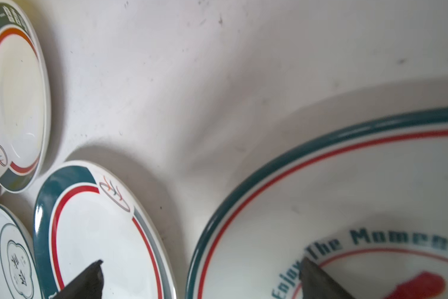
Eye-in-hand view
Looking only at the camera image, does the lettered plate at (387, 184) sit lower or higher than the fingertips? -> higher
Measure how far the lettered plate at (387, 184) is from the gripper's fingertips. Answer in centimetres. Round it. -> 9 centimetres
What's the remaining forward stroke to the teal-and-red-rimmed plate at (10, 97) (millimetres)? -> 175 millimetres
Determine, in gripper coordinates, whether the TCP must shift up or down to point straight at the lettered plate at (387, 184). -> up
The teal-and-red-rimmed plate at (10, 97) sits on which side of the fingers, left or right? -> left
